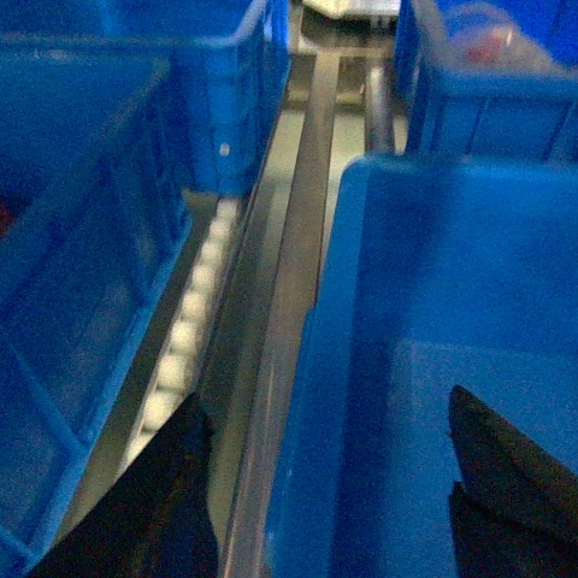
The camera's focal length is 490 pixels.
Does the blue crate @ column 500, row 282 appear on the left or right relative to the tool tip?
right
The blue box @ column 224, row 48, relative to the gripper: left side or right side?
left
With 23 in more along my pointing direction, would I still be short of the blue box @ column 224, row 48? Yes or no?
no
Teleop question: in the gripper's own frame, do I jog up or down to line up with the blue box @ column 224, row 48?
up
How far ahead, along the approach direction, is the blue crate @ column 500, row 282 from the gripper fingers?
216 mm
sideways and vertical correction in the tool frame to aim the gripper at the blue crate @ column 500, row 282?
142 mm to the right, then 89 mm down
